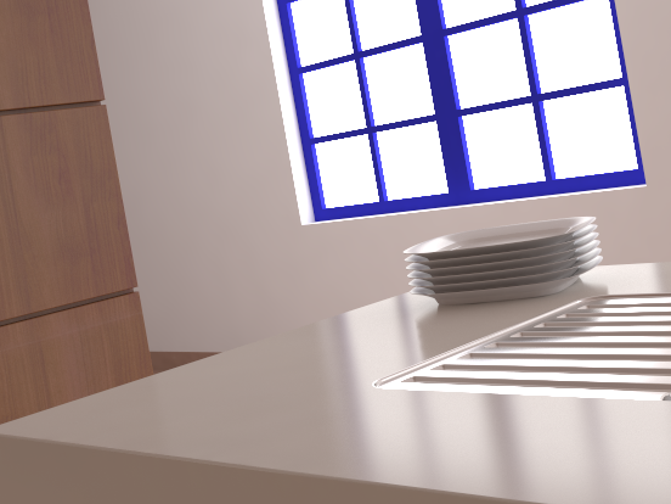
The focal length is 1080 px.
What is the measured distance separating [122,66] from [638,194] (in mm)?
3006

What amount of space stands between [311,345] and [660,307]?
0.37m

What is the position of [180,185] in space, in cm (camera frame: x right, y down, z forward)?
(-81, -35, 561)

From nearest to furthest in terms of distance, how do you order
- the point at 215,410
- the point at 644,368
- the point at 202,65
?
the point at 644,368 < the point at 215,410 < the point at 202,65

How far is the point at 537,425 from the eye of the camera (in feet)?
2.53

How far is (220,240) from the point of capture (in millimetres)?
5476

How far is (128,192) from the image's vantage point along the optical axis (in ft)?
19.5

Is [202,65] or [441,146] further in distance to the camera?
[202,65]

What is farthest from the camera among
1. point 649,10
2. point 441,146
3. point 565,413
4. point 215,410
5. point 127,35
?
point 127,35

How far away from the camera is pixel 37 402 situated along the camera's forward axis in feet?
6.78

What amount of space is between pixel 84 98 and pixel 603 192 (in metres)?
2.36

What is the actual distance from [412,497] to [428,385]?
29 centimetres

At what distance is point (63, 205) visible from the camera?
213cm

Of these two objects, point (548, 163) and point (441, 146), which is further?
point (441, 146)

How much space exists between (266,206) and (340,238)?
1.58 feet

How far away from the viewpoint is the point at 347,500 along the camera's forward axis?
72 centimetres

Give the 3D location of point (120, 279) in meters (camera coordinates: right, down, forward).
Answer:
(-0.45, 0.06, 2.23)

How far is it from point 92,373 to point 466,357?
1264 millimetres

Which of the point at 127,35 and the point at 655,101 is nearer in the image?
the point at 655,101

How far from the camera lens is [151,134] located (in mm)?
5701

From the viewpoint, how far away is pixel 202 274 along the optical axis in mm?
5620

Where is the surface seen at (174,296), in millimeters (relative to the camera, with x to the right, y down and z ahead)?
(-872, 241, 5813)

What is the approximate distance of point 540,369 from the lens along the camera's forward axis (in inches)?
38.1
